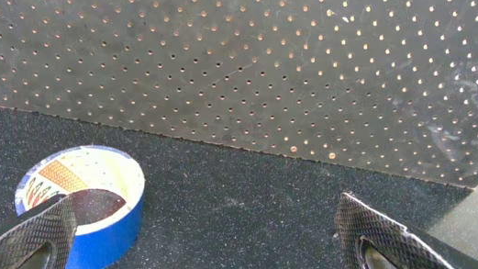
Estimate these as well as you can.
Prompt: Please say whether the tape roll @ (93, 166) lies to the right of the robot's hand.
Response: no

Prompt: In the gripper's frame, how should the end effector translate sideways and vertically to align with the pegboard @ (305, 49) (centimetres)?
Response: right: 10.3 centimetres, down: 2.6 centimetres

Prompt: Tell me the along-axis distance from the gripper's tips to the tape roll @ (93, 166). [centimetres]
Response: 12.6 centimetres

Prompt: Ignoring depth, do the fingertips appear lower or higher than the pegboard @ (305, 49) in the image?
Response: lower

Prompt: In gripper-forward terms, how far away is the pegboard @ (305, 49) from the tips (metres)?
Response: 0.248 metres

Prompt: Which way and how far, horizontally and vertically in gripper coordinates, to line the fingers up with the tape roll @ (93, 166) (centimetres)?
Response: left: 9.9 centimetres, down: 9.2 centimetres

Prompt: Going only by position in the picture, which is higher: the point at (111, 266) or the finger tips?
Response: the finger tips

